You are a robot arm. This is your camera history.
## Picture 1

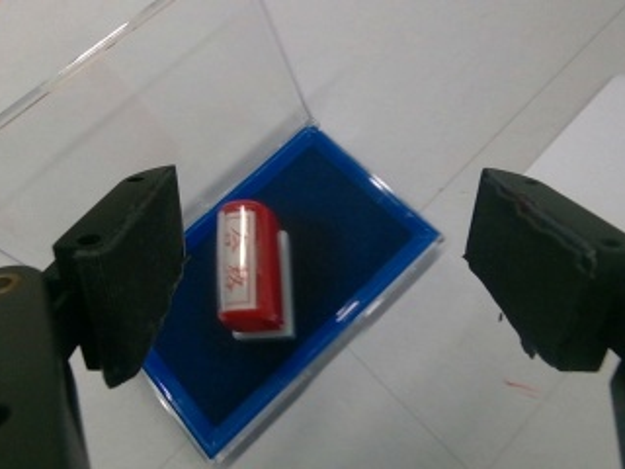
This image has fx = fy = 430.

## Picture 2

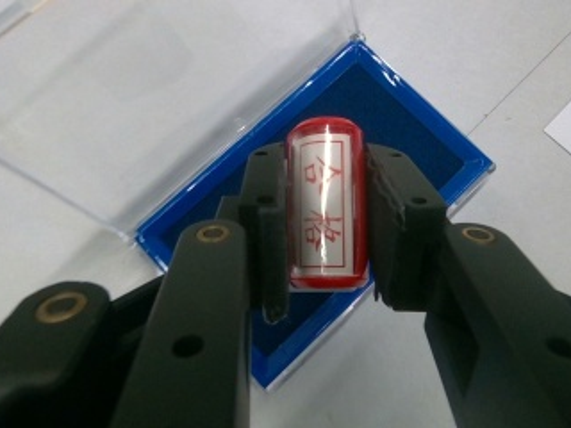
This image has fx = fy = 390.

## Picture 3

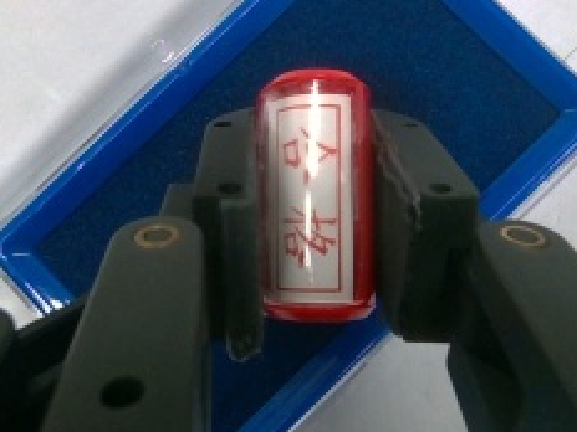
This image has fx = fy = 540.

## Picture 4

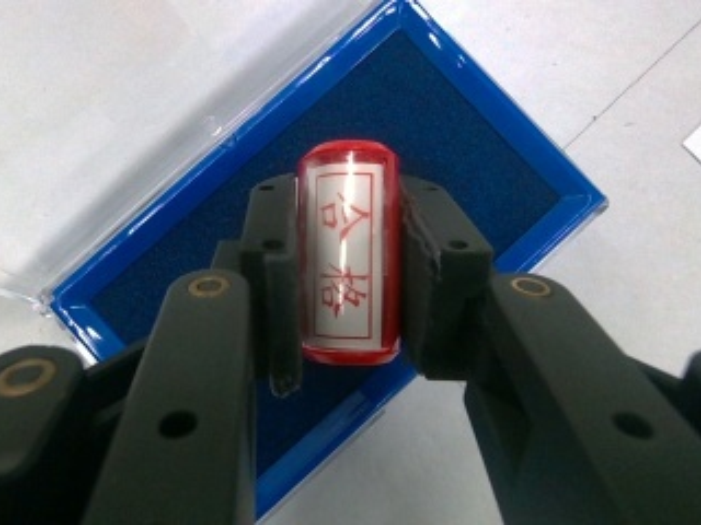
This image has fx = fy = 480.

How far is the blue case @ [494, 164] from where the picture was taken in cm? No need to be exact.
13
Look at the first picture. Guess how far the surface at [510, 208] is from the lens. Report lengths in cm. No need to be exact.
9
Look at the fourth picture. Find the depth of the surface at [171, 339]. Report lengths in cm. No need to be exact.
7
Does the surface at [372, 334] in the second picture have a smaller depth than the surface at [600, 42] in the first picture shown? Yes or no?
Yes.
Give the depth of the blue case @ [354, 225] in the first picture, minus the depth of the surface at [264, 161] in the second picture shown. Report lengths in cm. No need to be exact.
9
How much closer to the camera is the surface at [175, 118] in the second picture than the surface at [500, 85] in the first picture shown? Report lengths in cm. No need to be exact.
4
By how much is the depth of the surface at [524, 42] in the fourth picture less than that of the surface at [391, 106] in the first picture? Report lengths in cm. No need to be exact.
8
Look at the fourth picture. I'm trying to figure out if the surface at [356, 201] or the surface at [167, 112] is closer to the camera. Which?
surface at [356, 201]
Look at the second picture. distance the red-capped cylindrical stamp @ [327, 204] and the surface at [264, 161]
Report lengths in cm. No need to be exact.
2
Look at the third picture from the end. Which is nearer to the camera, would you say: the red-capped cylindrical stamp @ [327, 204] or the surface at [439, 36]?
red-capped cylindrical stamp @ [327, 204]
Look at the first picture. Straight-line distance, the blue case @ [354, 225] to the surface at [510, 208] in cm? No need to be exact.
10
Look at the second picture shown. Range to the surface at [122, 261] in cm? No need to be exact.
18
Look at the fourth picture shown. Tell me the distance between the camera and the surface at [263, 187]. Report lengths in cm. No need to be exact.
11
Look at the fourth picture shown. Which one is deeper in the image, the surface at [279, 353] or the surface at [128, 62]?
surface at [128, 62]
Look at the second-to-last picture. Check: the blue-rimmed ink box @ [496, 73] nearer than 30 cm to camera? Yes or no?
Yes.
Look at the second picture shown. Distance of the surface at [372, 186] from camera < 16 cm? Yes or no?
Yes.
